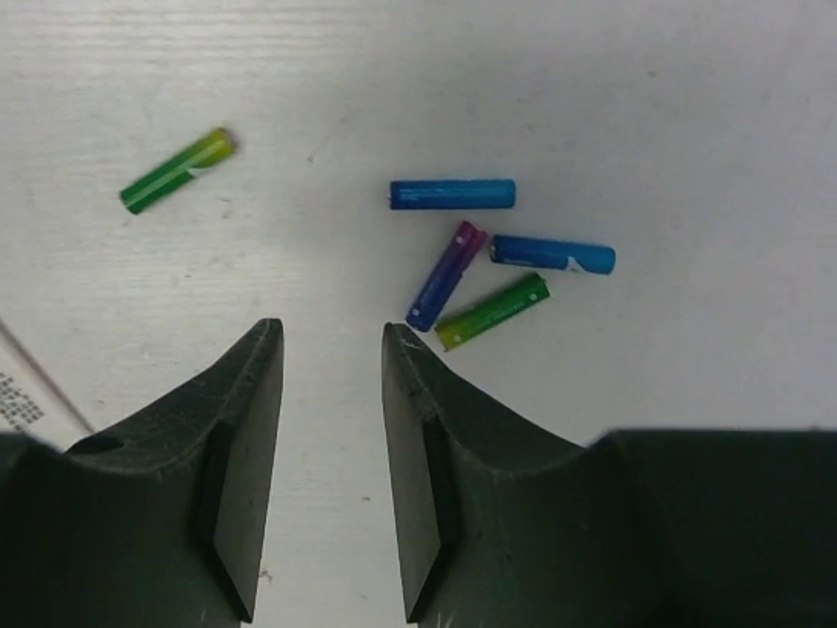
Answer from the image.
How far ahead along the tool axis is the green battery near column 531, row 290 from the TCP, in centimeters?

4.9 cm

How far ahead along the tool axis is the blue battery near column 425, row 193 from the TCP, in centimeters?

6.8 cm

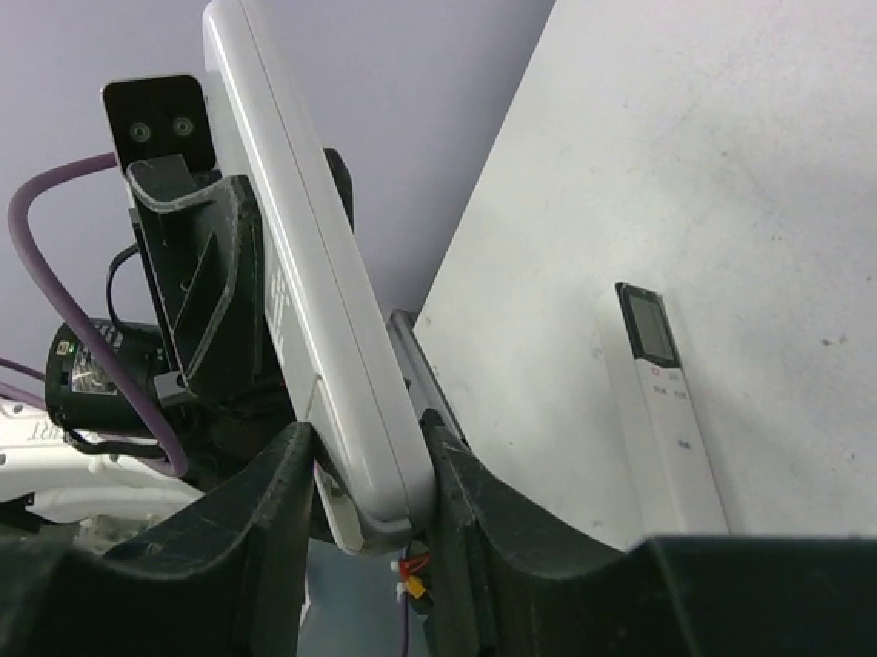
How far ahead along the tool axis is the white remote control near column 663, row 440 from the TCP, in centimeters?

7.3 cm

